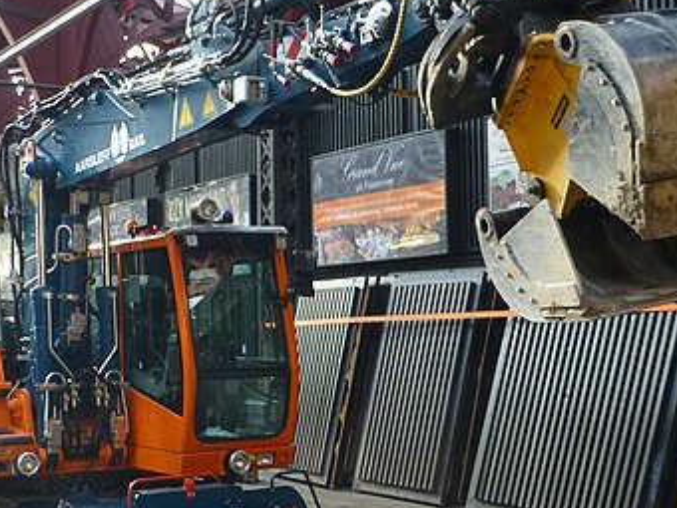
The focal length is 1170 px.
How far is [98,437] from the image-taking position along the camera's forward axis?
791 centimetres

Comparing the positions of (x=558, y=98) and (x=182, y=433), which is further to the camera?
(x=182, y=433)

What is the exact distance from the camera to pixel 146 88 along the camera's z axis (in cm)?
779

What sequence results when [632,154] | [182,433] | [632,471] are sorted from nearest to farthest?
[632,154] → [182,433] → [632,471]

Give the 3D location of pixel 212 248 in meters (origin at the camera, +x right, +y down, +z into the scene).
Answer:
(-0.83, -0.04, 7.61)

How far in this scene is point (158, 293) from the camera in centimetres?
768

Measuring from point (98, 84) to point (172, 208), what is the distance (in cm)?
984

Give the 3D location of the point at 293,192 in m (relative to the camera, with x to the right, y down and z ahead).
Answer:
(-0.57, -0.78, 14.75)

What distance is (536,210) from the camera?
4.57 m

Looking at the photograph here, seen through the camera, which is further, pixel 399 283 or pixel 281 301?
pixel 399 283

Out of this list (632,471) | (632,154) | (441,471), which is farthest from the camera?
(441,471)

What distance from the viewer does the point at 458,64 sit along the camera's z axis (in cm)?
478

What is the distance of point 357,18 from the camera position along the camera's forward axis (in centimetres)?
593

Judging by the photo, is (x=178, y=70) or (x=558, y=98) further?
(x=178, y=70)

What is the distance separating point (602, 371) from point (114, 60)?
11840mm

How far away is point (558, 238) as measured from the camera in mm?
4451

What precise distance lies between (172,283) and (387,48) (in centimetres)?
250

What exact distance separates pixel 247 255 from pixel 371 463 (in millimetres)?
5039

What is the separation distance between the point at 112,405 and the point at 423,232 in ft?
18.6

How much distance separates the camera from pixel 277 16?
6.91m

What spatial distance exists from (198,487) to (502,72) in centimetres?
392

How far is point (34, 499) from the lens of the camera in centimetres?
825

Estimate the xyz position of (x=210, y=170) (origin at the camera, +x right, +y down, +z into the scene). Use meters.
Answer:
(-1.90, -1.23, 17.18)
